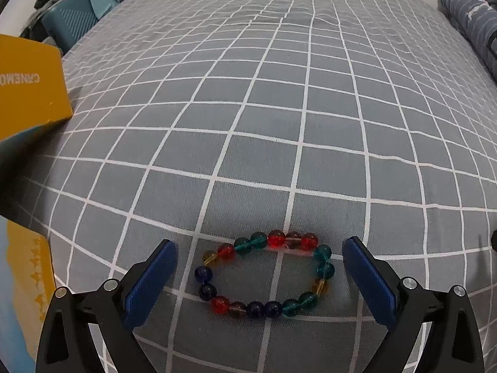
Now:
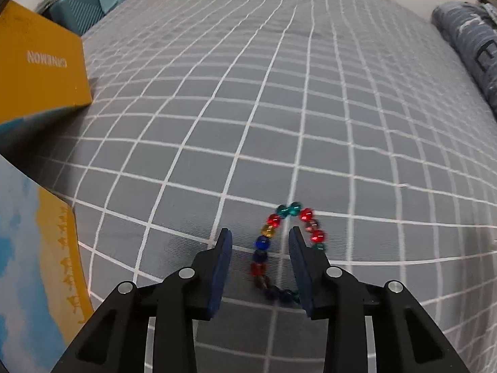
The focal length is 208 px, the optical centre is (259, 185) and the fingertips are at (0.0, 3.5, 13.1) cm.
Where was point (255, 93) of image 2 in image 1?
[243, 92]
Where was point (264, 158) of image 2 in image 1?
[250, 181]
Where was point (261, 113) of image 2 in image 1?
[249, 117]
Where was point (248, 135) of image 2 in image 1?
[229, 148]
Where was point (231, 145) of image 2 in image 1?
[207, 164]
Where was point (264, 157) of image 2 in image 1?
[250, 178]
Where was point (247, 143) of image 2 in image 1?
[228, 160]
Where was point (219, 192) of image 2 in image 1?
[190, 230]
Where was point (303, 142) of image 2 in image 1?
[302, 154]
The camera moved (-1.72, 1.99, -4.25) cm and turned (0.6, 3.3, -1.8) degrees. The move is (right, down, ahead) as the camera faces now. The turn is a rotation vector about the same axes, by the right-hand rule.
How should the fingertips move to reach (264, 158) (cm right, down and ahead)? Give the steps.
Same point in image 1: (250, 181)
Lens distortion: small
With the camera's turn undone = (250, 181) rotated by (-0.6, -3.3, 1.8) degrees = (238, 183)
Shift in x = 238 − 264 = -26 px
Pixels from centre = 238 − 259 = -21 px
Depth = (focal length × move right − pixels from centre × move ahead) ÷ shift = (208 × (-1.72) − (-21) × (-4.25)) ÷ (-26) = (-357.76 − 89.25) ÷ (-26) = -447.01 ÷ (-26) = 17.2 cm
Right of the camera = (x − centre x) × depth ÷ focal length = (264 − 259) × 17.2 ÷ 208 = 0.4 cm
Down from the camera = (y − centre y) × depth ÷ focal length = (158 − 185) × 17.2 ÷ 208 = -2.2 cm
From the fingertips = (right, down, depth) − fingertips = (0.4, -2.2, 17.2) − (0.0, 3.5, 13.1) = (0.4, -5.7, 4.1) cm
Between the fingers? no
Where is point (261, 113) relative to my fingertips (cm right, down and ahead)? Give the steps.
Same point in image 1: (249, 117)
Lens distortion: small
With the camera's turn undone = (249, 117) rotated by (-0.6, -3.3, 1.8) degrees = (239, 119)
Shift in x = 239 − 261 = -22 px
Pixels from centre = 239 − 259 = -20 px
Depth = (focal length × move right − pixels from centre × move ahead) ÷ shift = (208 × (-1.72) − (-20) × (-4.25)) ÷ (-22) = (-357.76 − 85) ÷ (-22) = -442.76 ÷ (-22) = 20.1 cm
Right of the camera ≈ 0.2 cm
Down from the camera ≈ -7.3 cm
From the fingertips = (right, down, depth) − fingertips = (0.2, -7.3, 20.1) − (0.0, 3.5, 13.1) = (0.2, -10.8, 7.0) cm
Between the fingers? no
